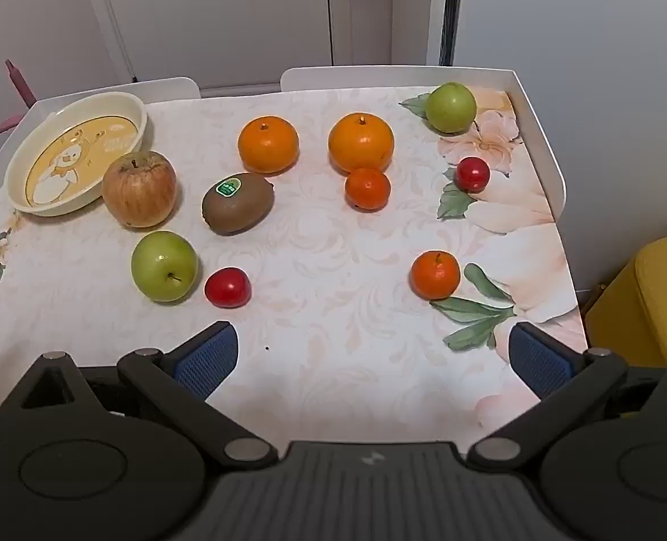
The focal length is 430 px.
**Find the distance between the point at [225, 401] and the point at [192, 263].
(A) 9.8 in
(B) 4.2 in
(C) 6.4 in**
(B)

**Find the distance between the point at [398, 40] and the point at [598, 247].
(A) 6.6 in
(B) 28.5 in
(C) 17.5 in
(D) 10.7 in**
(B)

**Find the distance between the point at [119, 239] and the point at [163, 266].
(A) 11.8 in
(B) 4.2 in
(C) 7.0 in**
(B)

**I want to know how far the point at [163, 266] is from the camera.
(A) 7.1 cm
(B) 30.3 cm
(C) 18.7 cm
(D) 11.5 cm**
(B)

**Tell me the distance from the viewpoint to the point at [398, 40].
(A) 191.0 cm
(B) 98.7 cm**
(B)

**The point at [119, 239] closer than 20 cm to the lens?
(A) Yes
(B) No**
(B)

